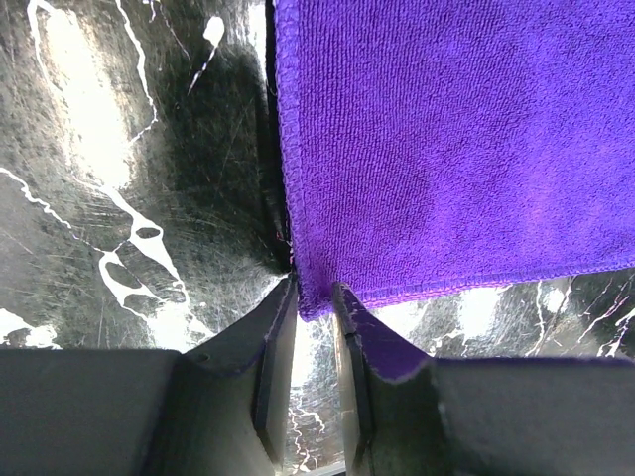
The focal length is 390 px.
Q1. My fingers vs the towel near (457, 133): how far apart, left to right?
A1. right: 5.0 cm

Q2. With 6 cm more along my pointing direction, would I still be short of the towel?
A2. no

